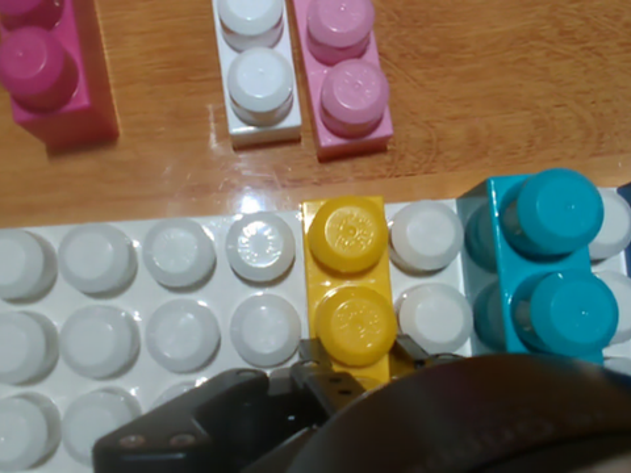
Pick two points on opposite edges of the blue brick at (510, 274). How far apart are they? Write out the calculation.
Real size ≈ 4.3 cm
Opposite edges: (465, 280), (589, 264)
Apparent size = √((589 − 465)² + (280 − 264)²) = 125 px
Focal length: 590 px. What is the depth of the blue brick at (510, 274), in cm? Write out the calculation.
Distance = focal length × real size / apparent size = 590 × 4.3 / 125 = 20.3 cm
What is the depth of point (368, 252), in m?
0.207
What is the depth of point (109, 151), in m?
0.268
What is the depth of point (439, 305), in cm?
22.2
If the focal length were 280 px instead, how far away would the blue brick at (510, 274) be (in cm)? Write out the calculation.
Distance = focal length × real size / apparent size = 280 × 4.3 / 125 = 9.6 cm
